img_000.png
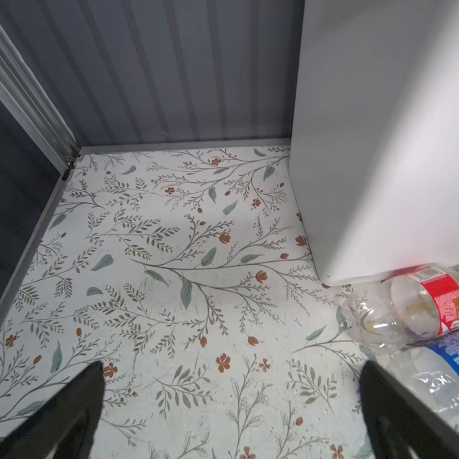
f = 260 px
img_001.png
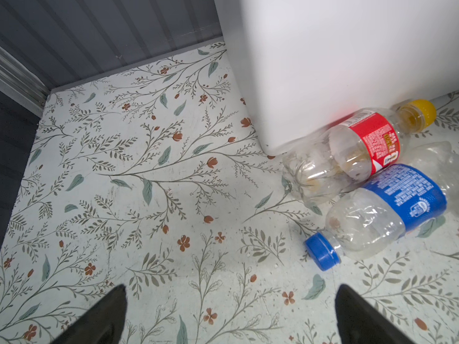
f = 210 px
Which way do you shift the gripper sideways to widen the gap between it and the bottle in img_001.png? Left.
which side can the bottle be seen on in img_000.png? Right.
